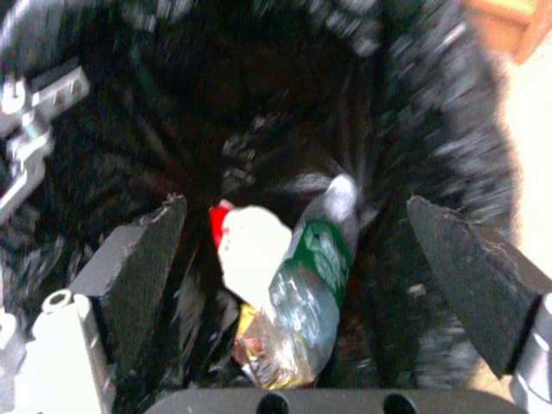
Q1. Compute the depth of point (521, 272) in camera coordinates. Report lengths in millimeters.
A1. 78 millimeters

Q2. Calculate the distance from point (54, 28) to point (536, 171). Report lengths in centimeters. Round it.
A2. 56 centimeters

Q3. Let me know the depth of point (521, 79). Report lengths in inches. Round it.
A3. 19 inches

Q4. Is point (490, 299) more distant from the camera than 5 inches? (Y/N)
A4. N

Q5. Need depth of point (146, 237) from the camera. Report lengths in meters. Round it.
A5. 0.09 meters

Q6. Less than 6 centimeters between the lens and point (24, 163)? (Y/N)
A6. N

